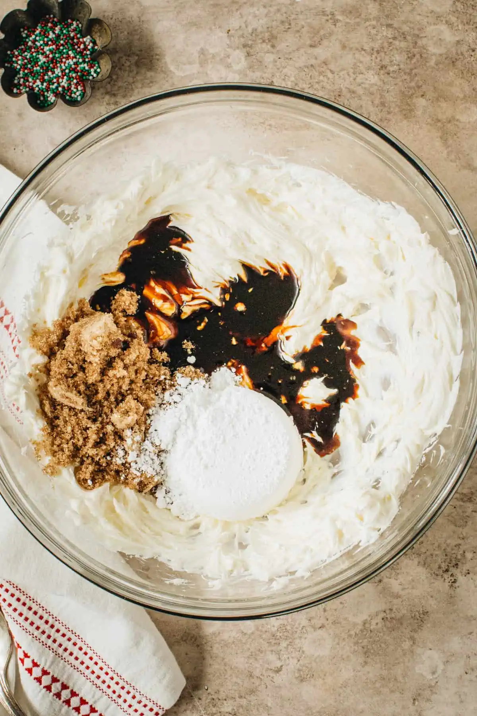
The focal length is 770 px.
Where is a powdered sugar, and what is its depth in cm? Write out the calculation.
Pixel: (221, 450)
Edges: (149, 428), (298, 472)
Size in pixels = √((298 − 149)² + (472 − 428)²) = 155 px
Real size ≈ 7.3 cm
Distance from the camera = focal length × real size ÷ size in pixels = 770 × 7.3 ÷ 155 = 36.3 cm
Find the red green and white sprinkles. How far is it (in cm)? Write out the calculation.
Pixel: (53, 61)
Edges: (12, 83), (94, 41)
Size in pixels = √((94 − 12)² + (83 − 41)²) = 92 px
Real size ≈ 4.3 cm
Distance from the camera = focal length × real size ÷ size in pixels = 770 × 4.3 ÷ 92 = 36.0 cm
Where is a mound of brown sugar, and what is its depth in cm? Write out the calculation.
Pixel: (97, 392)
Edges: (93, 488), (120, 290)
Size in pixels = √((120 − 93)² + (488 − 290)²) = 200 px
Real size ≈ 9.1 cm
Distance from the camera = focal length × real size ÷ size in pixels = 770 × 9.1 ÷ 200 = 35.0 cm
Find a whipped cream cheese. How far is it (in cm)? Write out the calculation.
Pixel: (334, 281)
Edges: (245, 166), (320, 563)
Size in pixels = √((320 − 245)² + (563 − 166)²) = 404 px
Real size ≈ 19.0 cm
Distance from the camera = focal length × real size ÷ size in pixels = 770 × 19.0 ÷ 404 = 36.2 cm
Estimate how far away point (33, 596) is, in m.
0.355
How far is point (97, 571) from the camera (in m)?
0.339
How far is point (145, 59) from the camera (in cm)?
36.4
